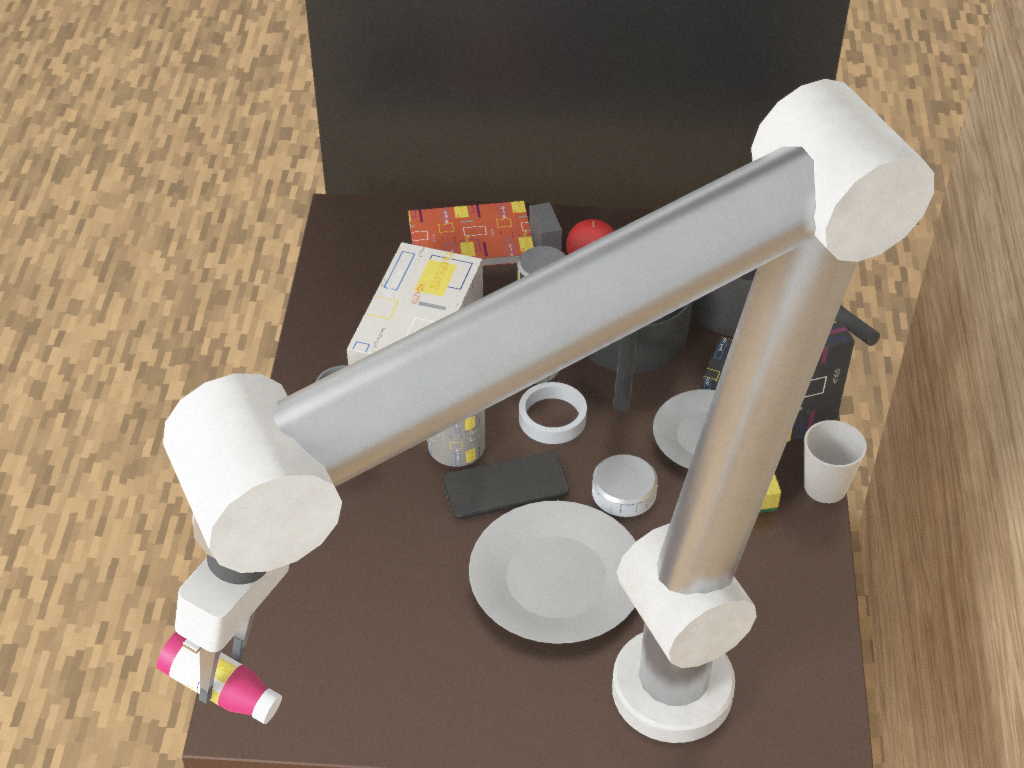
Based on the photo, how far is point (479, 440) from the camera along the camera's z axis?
2147 millimetres

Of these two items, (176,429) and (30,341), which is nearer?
(176,429)

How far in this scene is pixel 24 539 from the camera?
3.037 metres

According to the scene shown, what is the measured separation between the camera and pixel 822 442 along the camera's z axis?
2.128m

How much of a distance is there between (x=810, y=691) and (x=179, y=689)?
1.299 metres

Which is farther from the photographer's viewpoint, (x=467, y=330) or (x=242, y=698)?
(x=242, y=698)

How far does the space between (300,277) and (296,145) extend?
149.4 centimetres

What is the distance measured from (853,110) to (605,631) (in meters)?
0.818

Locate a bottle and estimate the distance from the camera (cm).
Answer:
(226, 684), 148.2 cm

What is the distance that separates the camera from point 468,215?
98.15 inches

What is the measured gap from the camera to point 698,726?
1.861 metres

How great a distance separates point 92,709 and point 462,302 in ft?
3.524

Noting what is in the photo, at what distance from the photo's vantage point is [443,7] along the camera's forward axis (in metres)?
2.452

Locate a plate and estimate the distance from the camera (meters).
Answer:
(552, 571), 2.045 meters

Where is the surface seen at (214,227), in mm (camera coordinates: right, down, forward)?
(-672, -354, 3642)

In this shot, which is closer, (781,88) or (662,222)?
(662,222)

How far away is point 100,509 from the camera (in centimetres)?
308.7

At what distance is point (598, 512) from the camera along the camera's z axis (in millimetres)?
2091

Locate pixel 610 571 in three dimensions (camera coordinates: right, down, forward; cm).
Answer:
(12.5, 23.8, 204.3)
